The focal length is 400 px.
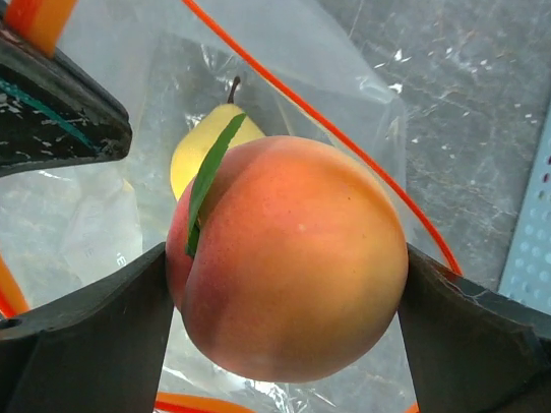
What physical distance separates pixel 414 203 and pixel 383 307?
0.243 meters

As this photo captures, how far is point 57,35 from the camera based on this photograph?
0.293 ft

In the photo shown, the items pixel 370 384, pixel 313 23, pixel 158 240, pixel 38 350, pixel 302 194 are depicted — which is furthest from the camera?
pixel 370 384

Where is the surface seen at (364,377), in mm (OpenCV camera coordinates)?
(82, 158, 362)

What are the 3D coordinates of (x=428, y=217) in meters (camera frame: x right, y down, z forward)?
(0.132, 0.009, 0.337)

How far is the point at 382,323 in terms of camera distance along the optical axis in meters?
0.113

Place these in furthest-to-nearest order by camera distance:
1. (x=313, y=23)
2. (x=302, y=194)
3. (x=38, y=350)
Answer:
(x=313, y=23)
(x=302, y=194)
(x=38, y=350)

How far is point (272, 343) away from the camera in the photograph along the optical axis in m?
0.105

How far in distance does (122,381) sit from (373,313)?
0.067 metres

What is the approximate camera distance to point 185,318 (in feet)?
0.376

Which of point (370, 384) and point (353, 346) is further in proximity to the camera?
point (370, 384)

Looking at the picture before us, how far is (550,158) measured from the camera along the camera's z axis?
31.1 centimetres

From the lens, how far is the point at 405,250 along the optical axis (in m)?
0.116

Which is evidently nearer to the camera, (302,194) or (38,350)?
(38,350)

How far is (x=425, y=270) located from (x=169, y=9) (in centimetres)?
27.8

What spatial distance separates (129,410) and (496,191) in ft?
1.093

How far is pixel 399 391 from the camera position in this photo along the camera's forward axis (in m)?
0.367

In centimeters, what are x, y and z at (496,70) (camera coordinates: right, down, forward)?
(18.2, -11.2, 31.7)

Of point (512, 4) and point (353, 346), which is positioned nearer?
point (353, 346)

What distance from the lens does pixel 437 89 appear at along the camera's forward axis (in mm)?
318

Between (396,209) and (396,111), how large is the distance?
0.082 metres

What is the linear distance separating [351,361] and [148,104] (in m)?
0.261

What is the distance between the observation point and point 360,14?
1.000 feet
